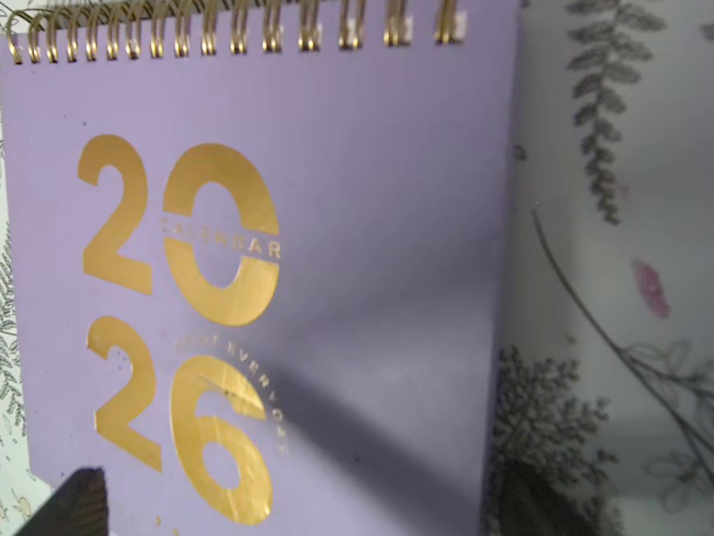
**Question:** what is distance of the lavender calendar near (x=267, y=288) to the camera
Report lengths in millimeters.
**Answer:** 111 millimetres.

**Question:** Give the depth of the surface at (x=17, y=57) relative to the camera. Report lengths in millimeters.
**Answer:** 137 millimetres.

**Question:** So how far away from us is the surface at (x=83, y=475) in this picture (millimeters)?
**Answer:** 91 millimetres.

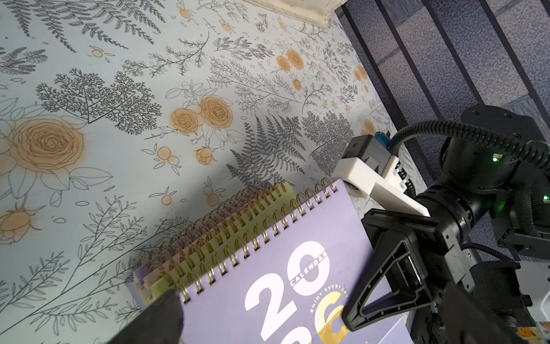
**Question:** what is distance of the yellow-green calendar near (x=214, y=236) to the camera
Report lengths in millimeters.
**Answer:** 229 millimetres.

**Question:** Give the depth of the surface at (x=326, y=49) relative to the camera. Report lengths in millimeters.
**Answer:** 558 millimetres.

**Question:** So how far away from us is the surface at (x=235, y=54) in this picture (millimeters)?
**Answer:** 375 millimetres.

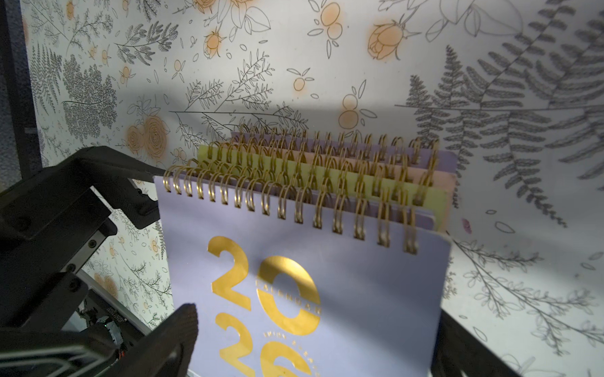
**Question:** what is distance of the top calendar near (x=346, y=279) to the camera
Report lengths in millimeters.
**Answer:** 91 millimetres.

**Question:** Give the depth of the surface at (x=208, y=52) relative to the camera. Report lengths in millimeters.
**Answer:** 191 millimetres.

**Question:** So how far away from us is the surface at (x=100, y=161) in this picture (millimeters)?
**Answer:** 161 millimetres.

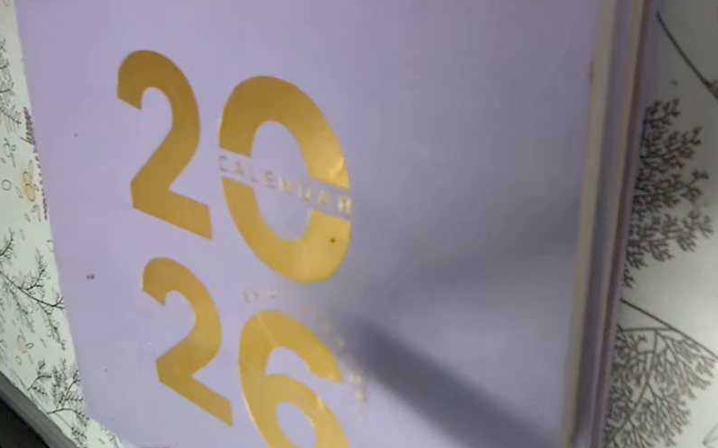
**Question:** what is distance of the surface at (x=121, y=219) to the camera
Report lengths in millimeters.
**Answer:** 176 millimetres.

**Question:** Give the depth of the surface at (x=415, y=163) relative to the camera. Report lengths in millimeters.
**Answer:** 109 millimetres.

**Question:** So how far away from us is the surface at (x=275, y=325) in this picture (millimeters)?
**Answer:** 150 millimetres.

